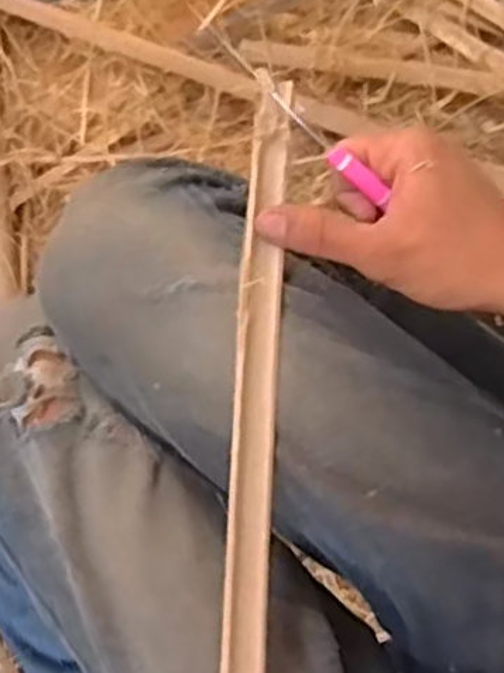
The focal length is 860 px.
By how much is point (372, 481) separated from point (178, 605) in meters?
0.118

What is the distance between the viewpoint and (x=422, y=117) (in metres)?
0.864

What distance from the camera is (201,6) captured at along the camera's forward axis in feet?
3.037

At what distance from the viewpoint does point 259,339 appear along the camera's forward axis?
42.4 cm

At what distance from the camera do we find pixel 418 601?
445 mm

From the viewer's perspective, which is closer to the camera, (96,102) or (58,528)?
(58,528)

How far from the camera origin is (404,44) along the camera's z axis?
87.8cm

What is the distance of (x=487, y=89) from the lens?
2.795 ft

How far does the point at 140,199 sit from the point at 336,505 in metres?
0.185

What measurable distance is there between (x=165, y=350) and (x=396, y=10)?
0.598 m

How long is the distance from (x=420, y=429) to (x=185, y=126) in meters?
0.556

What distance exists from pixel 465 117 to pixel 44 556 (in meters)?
0.612

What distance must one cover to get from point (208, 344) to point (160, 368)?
0.089 feet

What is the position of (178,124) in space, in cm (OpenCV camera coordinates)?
(-7.2, -21.3, 89.4)

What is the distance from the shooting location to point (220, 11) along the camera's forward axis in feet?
2.893

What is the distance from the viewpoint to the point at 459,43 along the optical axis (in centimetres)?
88.2

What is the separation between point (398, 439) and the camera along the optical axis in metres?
0.423

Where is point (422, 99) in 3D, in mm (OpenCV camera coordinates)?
(172, -237, 860)

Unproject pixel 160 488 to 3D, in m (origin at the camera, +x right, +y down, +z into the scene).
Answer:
(-0.049, 0.083, 0.470)
